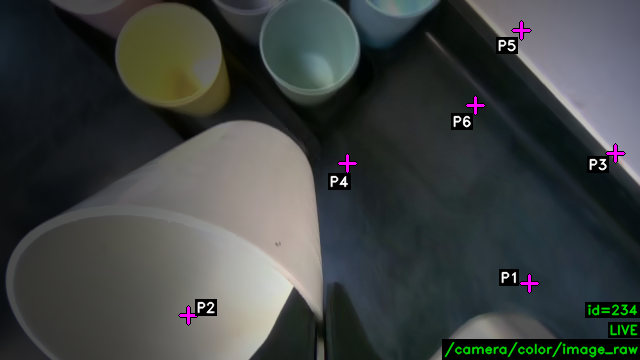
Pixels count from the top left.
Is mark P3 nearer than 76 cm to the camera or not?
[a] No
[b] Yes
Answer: [b] Yes
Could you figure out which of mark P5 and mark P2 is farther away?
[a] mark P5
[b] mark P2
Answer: [a] mark P5
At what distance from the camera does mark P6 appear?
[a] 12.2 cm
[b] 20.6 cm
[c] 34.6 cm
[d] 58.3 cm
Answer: [c] 34.6 cm
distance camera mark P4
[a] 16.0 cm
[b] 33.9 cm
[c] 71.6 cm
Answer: [b] 33.9 cm
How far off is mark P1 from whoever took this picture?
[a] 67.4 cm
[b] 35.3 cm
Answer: [b] 35.3 cm
